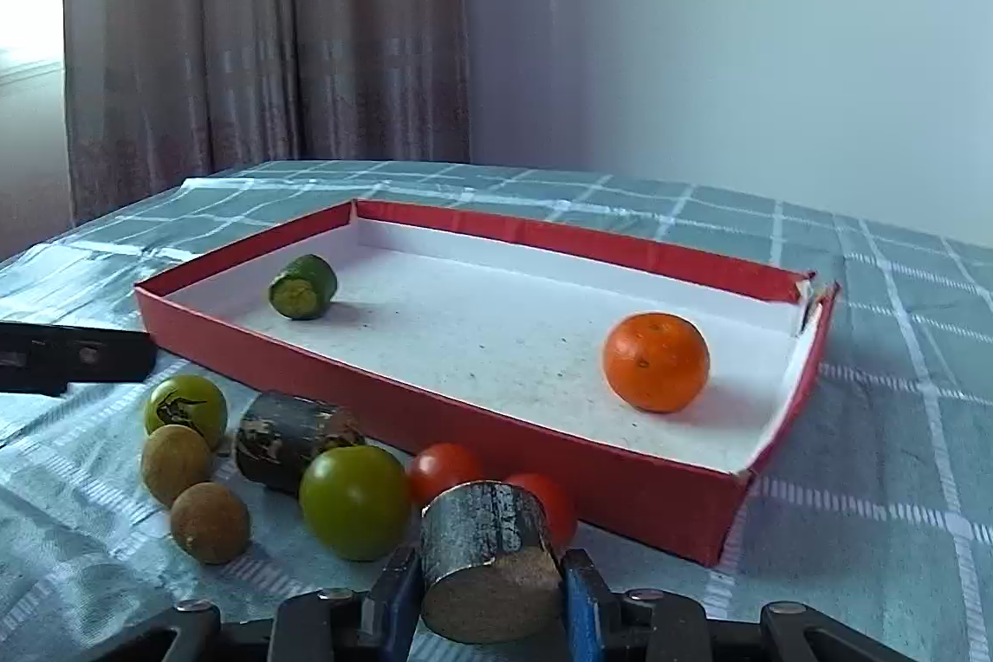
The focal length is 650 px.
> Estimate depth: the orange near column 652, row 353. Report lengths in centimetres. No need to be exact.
25 centimetres.
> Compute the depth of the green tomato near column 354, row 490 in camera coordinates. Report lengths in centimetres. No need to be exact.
19 centimetres.
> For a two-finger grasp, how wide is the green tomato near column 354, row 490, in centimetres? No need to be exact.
3 centimetres.
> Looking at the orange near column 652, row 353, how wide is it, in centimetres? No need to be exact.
4 centimetres.
